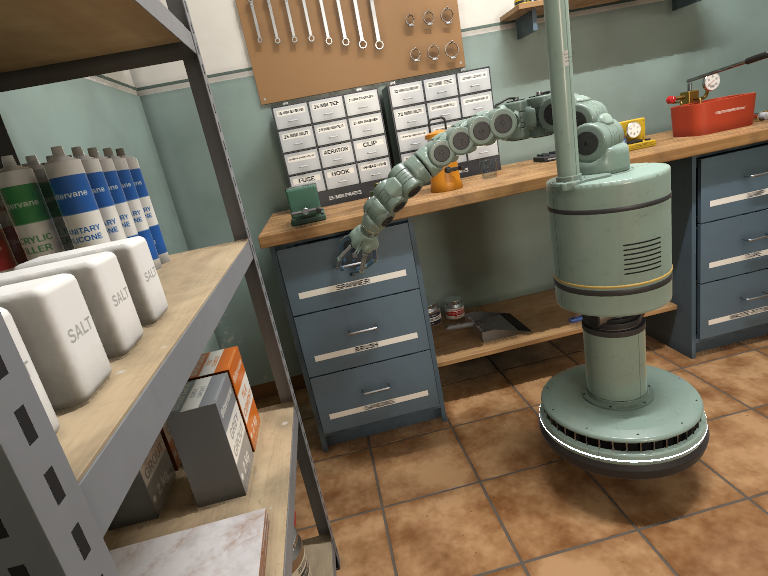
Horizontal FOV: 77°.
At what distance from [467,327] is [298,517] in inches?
42.46

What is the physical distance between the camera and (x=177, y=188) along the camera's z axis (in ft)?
6.814

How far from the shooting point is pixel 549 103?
1.237 m

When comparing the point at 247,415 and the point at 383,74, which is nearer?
the point at 247,415

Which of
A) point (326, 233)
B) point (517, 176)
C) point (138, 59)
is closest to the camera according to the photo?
point (138, 59)

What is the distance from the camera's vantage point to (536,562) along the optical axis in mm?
1245

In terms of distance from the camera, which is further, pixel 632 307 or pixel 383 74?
pixel 383 74

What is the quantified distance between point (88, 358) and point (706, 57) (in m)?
2.808

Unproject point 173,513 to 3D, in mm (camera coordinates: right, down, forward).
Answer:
(-390, 418, 893)

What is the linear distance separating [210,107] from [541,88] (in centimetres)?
168.3

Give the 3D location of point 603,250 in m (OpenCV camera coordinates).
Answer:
(0.532, -0.091, 1.167)

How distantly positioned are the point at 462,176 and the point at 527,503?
1.294 metres

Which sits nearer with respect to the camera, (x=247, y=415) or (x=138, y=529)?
(x=138, y=529)

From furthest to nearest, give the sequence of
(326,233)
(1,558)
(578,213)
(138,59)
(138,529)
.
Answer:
1. (326,233)
2. (578,213)
3. (138,59)
4. (138,529)
5. (1,558)

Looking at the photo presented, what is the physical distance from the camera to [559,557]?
1.246 m

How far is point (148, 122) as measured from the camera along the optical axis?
199.2cm

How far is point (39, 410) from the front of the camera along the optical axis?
0.853 ft

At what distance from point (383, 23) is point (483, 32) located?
0.443 meters

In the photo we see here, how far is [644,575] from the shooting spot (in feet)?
3.794

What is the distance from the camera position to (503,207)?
7.593 feet

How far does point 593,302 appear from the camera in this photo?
4.016ft

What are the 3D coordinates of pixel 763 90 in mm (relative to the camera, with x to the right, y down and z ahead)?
(1852, -964, 2349)

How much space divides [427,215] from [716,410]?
1.359 meters
